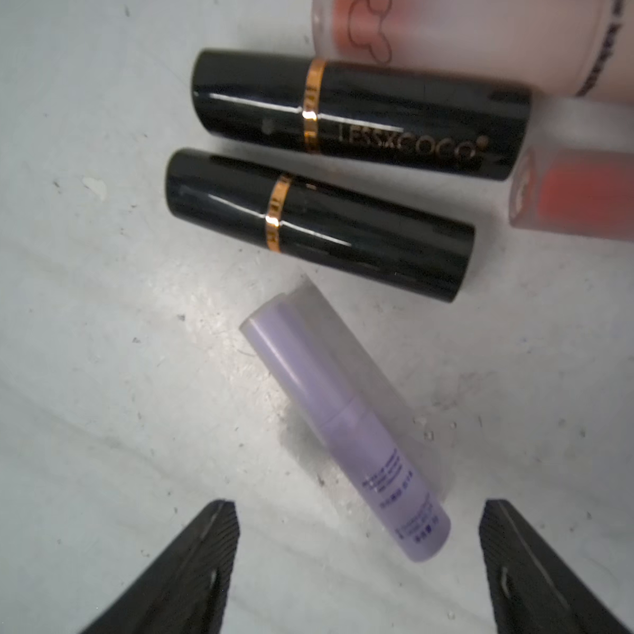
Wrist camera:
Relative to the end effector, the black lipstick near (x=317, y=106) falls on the left.
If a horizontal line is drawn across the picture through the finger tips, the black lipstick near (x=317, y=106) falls above it.
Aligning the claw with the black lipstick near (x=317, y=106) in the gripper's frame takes 10mm left and 92mm up.
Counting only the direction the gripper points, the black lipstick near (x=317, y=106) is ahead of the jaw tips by 31mm.
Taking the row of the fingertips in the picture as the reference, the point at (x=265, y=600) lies below it.
